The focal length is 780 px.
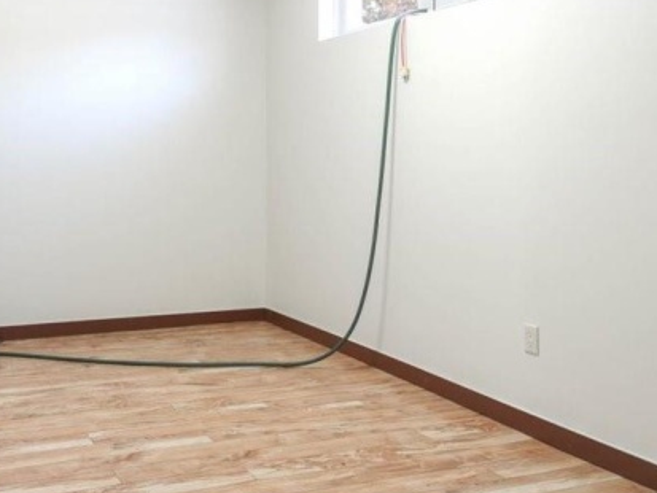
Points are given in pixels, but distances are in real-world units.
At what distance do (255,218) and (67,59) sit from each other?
1.64 metres

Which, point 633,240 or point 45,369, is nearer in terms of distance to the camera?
point 633,240

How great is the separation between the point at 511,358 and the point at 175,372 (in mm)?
1666

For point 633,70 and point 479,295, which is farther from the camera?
point 479,295

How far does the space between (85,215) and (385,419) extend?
7.61 feet

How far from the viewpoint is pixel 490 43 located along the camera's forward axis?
134 inches

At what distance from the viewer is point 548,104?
10.4 ft

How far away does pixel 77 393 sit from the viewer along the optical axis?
360 cm

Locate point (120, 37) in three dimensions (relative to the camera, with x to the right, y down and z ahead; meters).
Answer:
(-1.31, -1.32, 4.69)

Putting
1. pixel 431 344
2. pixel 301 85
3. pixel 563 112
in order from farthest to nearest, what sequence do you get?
pixel 301 85
pixel 431 344
pixel 563 112

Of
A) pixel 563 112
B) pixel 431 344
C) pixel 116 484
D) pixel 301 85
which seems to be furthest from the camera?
pixel 301 85

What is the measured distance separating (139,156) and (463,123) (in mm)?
2189

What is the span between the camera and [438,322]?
3.82m

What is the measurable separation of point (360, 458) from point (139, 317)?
2.36 metres

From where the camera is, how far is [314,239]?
4773 mm

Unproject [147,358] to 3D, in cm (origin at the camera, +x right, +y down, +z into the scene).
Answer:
(-101, 63, 426)

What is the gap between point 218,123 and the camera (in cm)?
508

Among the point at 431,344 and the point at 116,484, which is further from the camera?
the point at 431,344

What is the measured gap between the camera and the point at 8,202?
14.5 ft

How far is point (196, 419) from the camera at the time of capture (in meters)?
3.34

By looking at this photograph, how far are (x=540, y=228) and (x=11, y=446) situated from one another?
7.34 feet

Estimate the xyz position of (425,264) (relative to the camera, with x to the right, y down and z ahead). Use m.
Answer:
(0.45, 0.08, 3.87)

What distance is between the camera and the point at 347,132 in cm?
435
